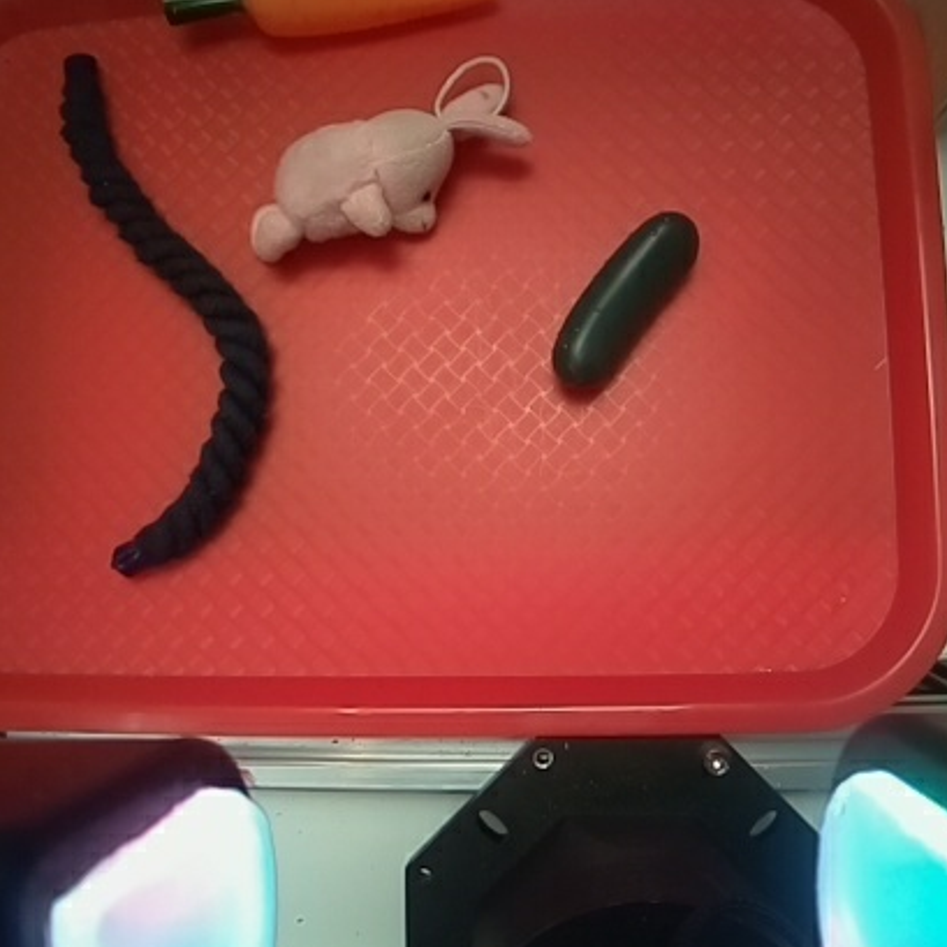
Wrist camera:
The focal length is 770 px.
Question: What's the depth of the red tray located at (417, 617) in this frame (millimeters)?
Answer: 288 mm.

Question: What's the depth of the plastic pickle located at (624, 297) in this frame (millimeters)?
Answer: 272 mm.

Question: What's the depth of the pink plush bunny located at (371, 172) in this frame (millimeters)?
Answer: 265 mm.

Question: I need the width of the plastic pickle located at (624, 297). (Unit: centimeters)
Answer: 2.8 cm.

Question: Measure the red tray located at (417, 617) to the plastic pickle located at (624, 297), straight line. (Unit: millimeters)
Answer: 139 mm.

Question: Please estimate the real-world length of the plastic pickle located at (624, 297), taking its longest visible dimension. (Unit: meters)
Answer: 0.076 m.

